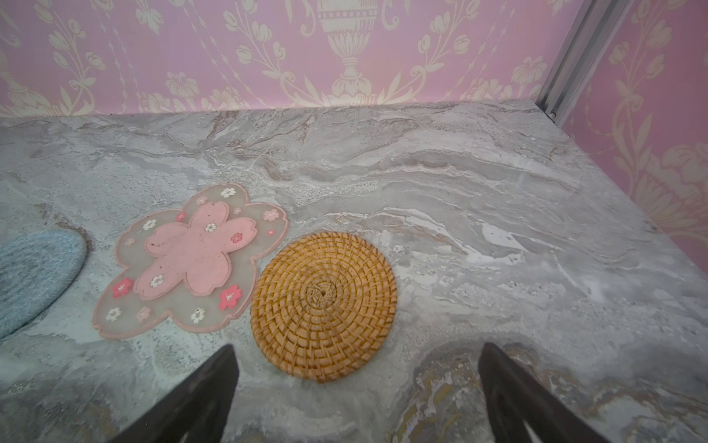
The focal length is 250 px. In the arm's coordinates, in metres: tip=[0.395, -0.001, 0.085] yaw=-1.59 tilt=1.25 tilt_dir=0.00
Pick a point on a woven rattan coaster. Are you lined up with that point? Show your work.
Woven rattan coaster: pixel (323, 306)
Going straight down, the gripper lands at: (358, 400)
Error right in the image ≈ -0.024 m
Error up in the image ≈ 0.052 m
Image right, in the arm's axes = (cos(yaw), sin(yaw)) = (cos(-1.59), sin(-1.59)) = (-0.019, -1.000)
Image up, in the arm's axes = (-sin(yaw), cos(yaw)) = (1.000, -0.019)
Move = error right × image right + error up × image up = -0.024 × (-0.019, -1.000) + 0.052 × (1.000, -0.019) = (0.052, 0.023) m
New position = tip + move = (0.395, -0.001) + (0.052, 0.023) = (0.447, 0.022) m
Distance to move = √(0.052² + 0.023²) = 0.057 m
Lined up (within 0.02 m)? 0.057 ≥ 0.02, so no
